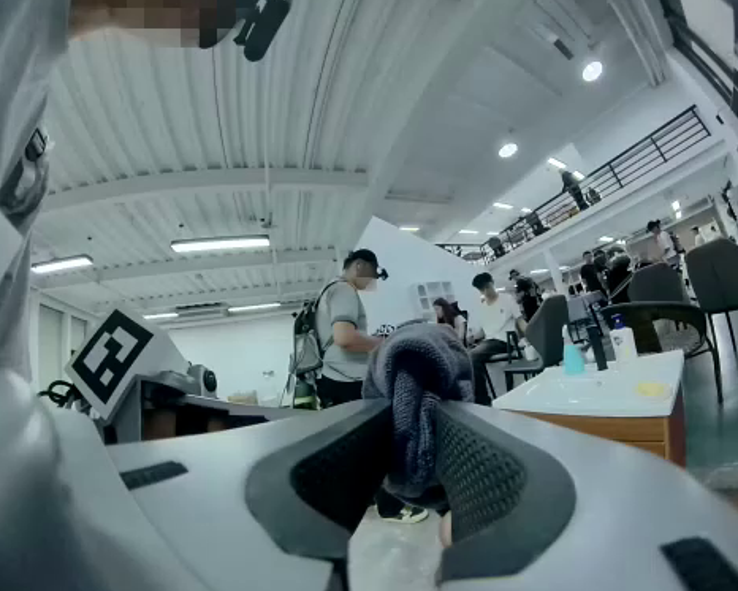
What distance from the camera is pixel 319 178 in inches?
91.06

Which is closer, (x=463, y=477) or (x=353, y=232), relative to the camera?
(x=463, y=477)

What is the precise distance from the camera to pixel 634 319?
24.97 inches

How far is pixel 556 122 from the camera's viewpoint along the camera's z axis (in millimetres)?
3756

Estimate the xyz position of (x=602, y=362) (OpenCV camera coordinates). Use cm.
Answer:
(85.7, 26.6, 61.9)

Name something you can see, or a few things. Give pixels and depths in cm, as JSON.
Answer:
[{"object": "bunched dark blue cloth", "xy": [415, 363], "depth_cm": 9.8}]

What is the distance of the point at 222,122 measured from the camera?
61.78 inches

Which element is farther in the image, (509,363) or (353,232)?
(353,232)

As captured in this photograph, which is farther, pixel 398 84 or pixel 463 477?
pixel 398 84

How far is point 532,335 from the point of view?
3.963 feet

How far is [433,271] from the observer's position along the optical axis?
5.033 metres

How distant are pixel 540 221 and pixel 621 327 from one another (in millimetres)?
6629

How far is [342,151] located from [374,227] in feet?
8.952

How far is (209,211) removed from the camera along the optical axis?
2.580 m

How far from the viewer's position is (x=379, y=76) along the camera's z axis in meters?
1.417

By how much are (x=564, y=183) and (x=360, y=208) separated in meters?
5.626

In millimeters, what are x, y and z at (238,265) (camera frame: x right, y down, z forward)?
(-2103, -462, 3725)

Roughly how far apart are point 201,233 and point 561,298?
3956 millimetres
